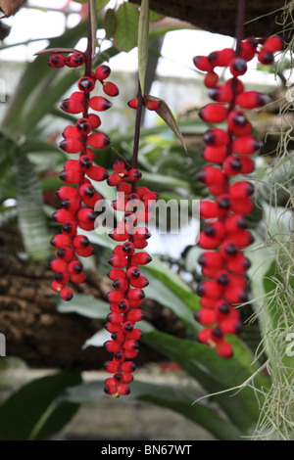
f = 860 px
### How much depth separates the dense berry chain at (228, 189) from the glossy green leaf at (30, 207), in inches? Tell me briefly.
31.1 inches, approximately.

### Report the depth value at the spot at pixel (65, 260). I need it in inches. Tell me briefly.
Maybe 23.8 inches.

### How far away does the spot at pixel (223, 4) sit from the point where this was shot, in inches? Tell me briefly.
Depth: 29.0 inches.

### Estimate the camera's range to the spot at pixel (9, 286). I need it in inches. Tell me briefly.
Estimated at 55.3 inches.

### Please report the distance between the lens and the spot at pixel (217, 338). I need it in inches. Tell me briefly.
Looks like 20.7 inches.

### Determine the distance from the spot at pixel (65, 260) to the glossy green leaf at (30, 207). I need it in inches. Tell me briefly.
Around 28.8 inches, point to point.

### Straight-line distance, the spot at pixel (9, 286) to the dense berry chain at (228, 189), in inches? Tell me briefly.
Straight line: 36.4 inches.

